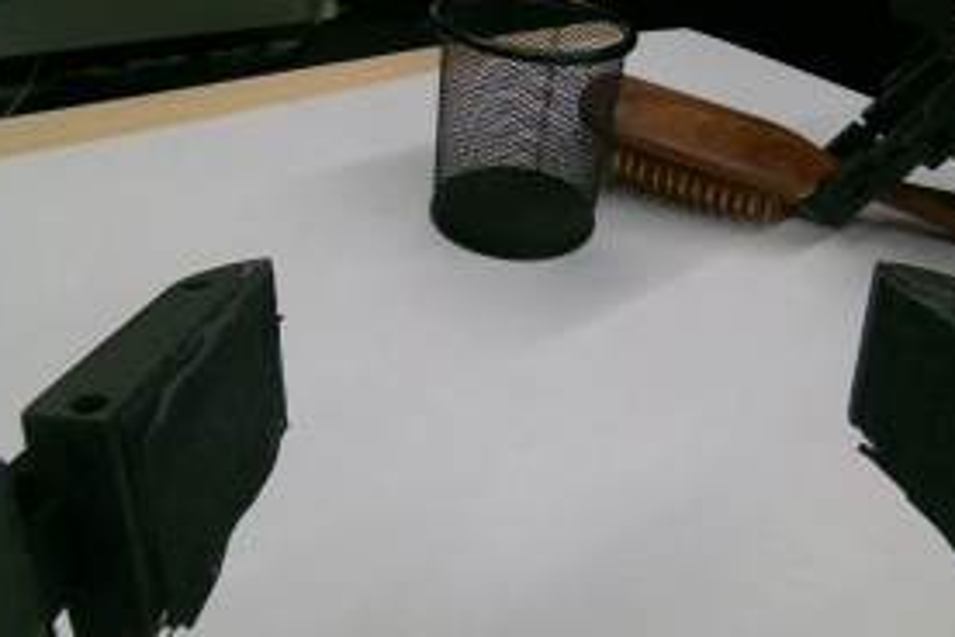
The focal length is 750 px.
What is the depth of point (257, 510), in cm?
22.8
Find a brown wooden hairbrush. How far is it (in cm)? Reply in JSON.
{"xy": [704, 154], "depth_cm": 38.9}
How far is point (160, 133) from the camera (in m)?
0.418
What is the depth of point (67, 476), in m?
0.066
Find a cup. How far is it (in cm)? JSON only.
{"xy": [510, 70], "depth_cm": 29.8}
